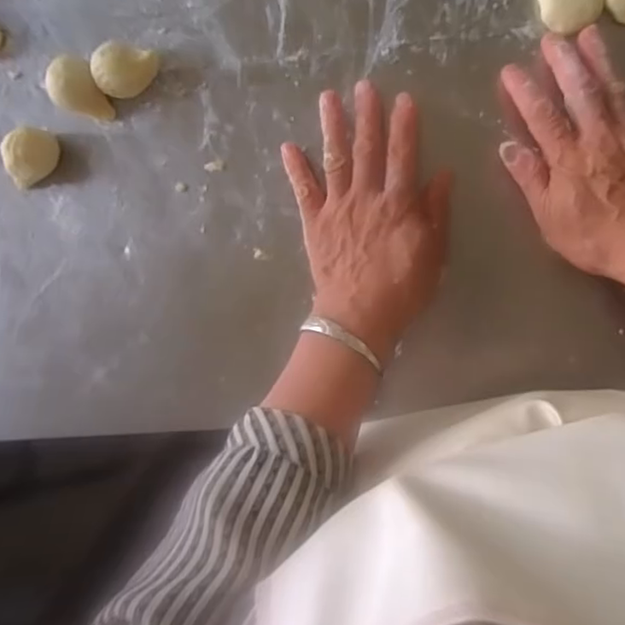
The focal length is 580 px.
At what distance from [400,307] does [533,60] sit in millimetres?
217

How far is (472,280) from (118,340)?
0.294 metres

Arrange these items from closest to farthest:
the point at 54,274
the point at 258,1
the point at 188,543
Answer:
the point at 188,543, the point at 258,1, the point at 54,274

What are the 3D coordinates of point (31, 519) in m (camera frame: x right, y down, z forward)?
(-0.556, 0.406, 1.306)

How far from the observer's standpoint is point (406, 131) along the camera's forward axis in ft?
1.354

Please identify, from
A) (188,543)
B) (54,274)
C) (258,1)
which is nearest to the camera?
(188,543)

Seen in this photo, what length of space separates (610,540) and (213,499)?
21.3 cm

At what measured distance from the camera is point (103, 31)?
1.576 ft

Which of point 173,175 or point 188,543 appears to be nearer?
point 188,543

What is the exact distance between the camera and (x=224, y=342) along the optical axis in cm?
47.8

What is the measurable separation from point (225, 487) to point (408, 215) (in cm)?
20.7

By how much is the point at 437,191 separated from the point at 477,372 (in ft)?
0.543

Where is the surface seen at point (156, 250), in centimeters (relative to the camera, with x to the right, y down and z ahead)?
(-12.2, -5.4, 48.7)

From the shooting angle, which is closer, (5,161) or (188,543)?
(188,543)

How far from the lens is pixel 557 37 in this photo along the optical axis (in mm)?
394

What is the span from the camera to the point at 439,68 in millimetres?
424

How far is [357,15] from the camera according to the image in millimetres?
433

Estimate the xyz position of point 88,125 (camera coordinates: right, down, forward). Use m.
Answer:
(-0.179, -0.156, 0.487)

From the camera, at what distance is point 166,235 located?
1.584 feet

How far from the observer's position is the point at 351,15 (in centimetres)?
43.3

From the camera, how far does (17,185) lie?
499mm

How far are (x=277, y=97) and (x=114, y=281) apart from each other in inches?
7.86

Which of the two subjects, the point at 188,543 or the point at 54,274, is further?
the point at 54,274
